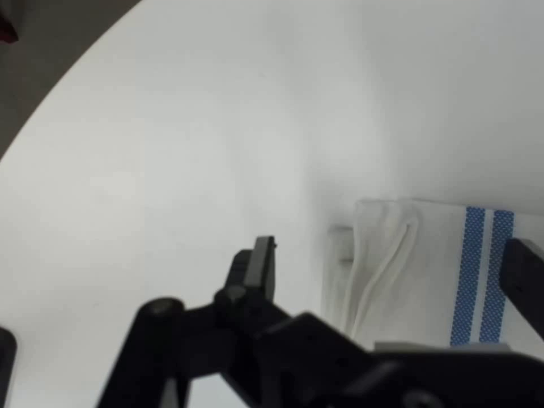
What's the depth of the folded cloth located at <435, 271> in this frame? Report lengths in millimeters. No need to be exact.
Answer: ~226 mm.
Tell me the distance from the viewpoint to pixel <538, 308>. Report lengths in millimeters. No need to be exact.
Answer: ~130 mm.
Estimate the true distance between the folded cloth located at <435, 271> and pixel <465, 356>. Report lengths in millimeters. No need to be exact.
Answer: ~141 mm.
